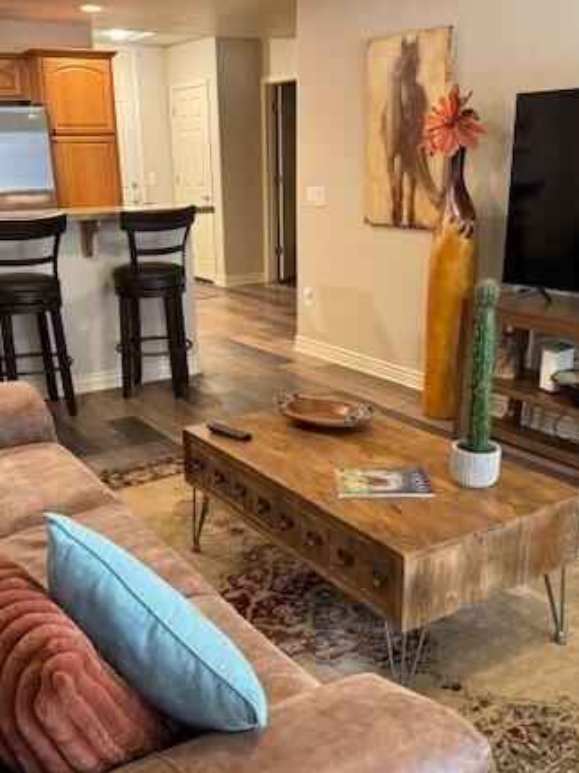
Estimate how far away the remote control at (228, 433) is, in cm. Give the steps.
Edges: (206, 424), (252, 439)
Physical size across the view ≈ 15.9 cm
Size in pixels = √((252 - 206)² + (439 - 424)²) = 48 px
Focal length ≈ 800 px
Distance from the camera = focal length · physical size / size in pixels = 800 · 15.9 / 48 = 265.0 cm
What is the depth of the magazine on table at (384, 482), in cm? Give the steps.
Edges: (335, 482), (430, 482)
Physical size across the view ≈ 26.3 cm
Size in pixels = 430 - 335 = 95 px
Distance from the camera = focal length · physical size / size in pixels = 800 · 26.3 / 95 = 221.5 cm
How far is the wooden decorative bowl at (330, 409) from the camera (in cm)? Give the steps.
Edges: (278, 403), (373, 415)
Physical size across the view ≈ 32.5 cm
Size in pixels = √((373 - 278)² + (415 - 403)²) = 96 px
Distance from the camera = focal length · physical size / size in pixels = 800 · 32.5 / 96 = 270.8 cm
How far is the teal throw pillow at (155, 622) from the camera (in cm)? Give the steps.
Edges: (43, 515), (267, 722)
Physical size across the view ≈ 40.3 cm
Size in pixels = √((267 - 43)² + (722 - 515)²) = 305 px
Distance from the camera = focal length · physical size / size in pixels = 800 · 40.3 / 305 = 105.7 cm
